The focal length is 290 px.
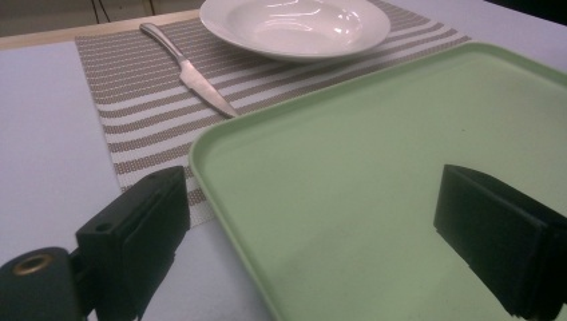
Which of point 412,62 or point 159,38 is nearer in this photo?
point 412,62

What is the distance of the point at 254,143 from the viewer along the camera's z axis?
0.714 feet

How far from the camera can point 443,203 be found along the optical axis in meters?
0.087

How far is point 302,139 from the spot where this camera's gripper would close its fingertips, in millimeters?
113

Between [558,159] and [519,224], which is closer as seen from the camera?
[519,224]

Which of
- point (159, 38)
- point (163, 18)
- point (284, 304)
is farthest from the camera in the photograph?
point (163, 18)

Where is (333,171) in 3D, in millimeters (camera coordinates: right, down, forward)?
(35, 8, 205)

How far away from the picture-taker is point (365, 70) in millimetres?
310

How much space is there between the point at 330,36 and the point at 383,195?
234mm

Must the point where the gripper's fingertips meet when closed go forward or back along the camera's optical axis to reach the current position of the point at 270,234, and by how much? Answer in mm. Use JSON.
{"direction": "forward", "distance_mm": 55}

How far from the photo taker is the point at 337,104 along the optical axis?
0.256 metres

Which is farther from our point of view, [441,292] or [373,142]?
[373,142]

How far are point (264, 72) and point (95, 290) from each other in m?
0.265

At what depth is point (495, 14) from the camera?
0.459 meters

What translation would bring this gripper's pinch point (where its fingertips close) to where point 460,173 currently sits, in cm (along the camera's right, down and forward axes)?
(4.0, -0.4, -3.2)

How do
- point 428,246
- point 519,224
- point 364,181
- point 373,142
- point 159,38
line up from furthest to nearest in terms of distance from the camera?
point 159,38 > point 373,142 > point 364,181 > point 428,246 > point 519,224

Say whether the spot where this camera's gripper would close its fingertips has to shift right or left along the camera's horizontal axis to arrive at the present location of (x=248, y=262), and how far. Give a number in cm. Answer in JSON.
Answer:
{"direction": "left", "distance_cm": 2.7}

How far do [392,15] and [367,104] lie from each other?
9.89 inches

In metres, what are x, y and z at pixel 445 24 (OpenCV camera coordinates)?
(0.233, -0.196, 0.414)

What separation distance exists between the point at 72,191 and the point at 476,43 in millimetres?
429

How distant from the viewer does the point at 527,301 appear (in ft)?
0.200

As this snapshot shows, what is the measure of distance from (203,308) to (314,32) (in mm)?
327

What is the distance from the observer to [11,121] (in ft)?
0.741

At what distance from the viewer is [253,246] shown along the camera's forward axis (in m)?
0.162

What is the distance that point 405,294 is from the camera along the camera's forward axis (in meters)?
0.150

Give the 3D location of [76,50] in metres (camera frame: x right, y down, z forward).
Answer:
(-0.222, -0.119, 0.308)

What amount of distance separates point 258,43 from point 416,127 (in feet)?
0.638
